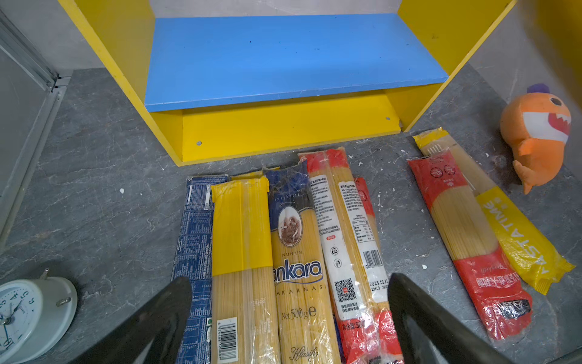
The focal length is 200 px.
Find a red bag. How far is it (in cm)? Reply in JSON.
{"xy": [463, 227], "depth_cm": 35.1}
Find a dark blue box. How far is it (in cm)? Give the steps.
Pixel: (193, 236)
Edges: (173, 266), (211, 270)
Size in pixels = sqrt((211 - 173)^2 + (270 - 266)^2) = 38 px
Physical size ≈ 5.2 cm
Distance from the camera = focal length * physical size / size in pixels = 200 * 5.2 / 38 = 27.4 cm
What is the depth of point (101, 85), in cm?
46.3
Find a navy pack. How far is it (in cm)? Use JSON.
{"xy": [297, 252], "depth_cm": 28.1}
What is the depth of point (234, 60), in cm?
32.4
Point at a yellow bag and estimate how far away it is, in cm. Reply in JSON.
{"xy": [519, 240], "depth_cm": 35.1}
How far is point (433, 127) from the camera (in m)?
0.500
